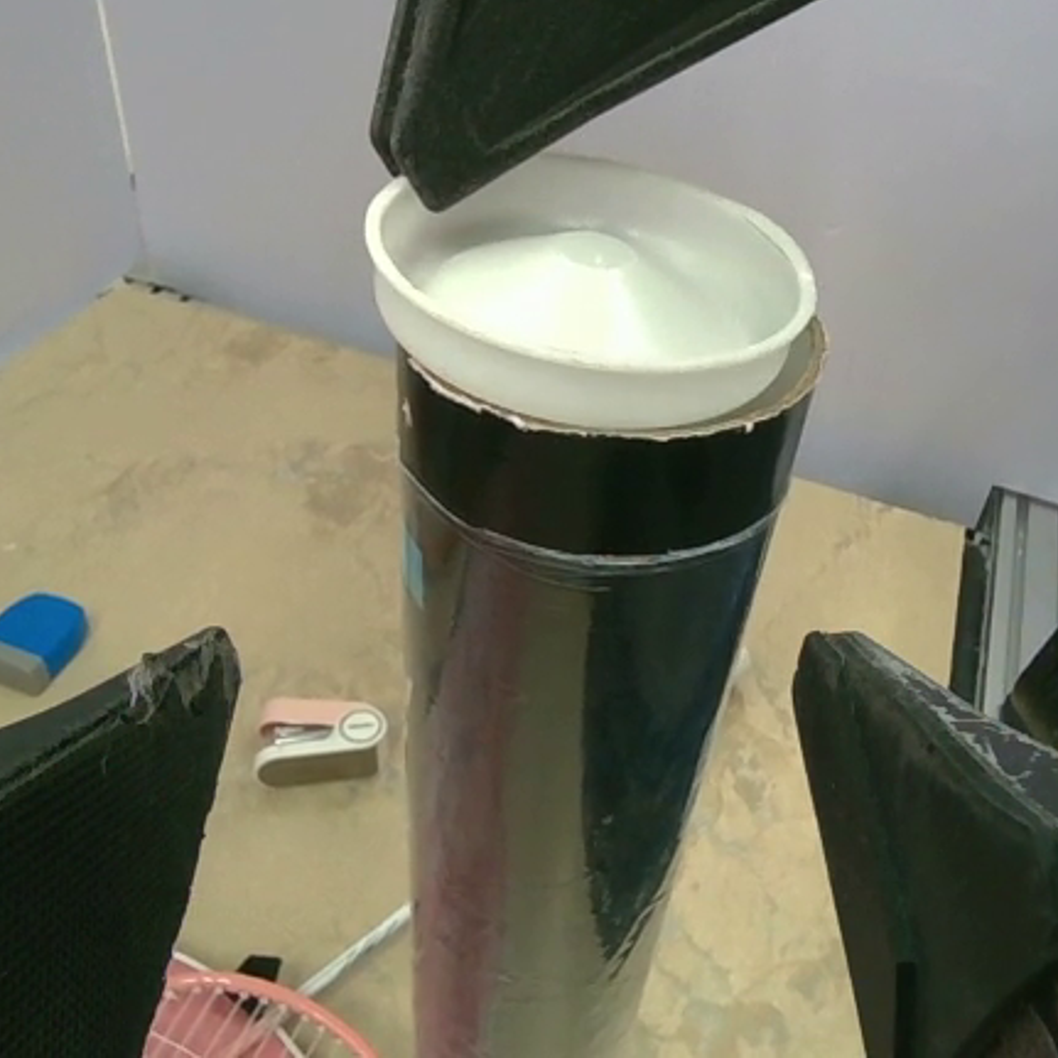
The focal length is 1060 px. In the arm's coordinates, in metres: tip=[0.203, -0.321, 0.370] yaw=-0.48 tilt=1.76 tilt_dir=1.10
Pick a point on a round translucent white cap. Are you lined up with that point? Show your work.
Round translucent white cap: at (597, 295)
Going straight down, the gripper lands: below the image
Offset right in the image ~ 0.006 m
Offset up in the image ~ 0.042 m
Image right, in the arm's axes = (cos(yaw), sin(yaw)) = (cos(-0.48), sin(-0.48)) = (0.887, -0.462)
Image up, in the arm's axes = (-sin(yaw), cos(yaw)) = (0.462, 0.887)
Move = offset right * image right + offset up * image up = 0.006 * (0.887, -0.462) + 0.042 * (0.462, 0.887) = (0.025, 0.034) m
Goal = tip + move = (0.203, -0.321) + (0.025, 0.034) = (0.228, -0.287) m
Length of the move = sqrt(0.025**2 + 0.034**2) = 0.042 m
Lined up (within 0.02 m)? 0.042 >= 0.02, so no
